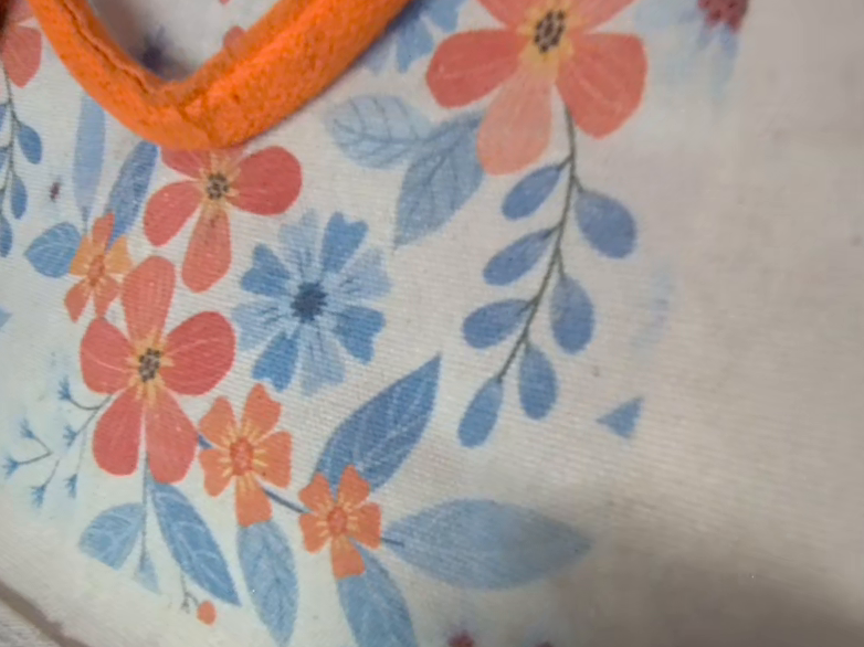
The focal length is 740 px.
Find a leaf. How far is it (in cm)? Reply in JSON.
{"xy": [476, 543], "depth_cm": 12.2}
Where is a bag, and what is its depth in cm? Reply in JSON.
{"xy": [543, 401], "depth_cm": 11.7}
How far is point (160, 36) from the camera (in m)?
0.176
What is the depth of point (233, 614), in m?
0.152
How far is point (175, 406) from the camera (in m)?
0.161
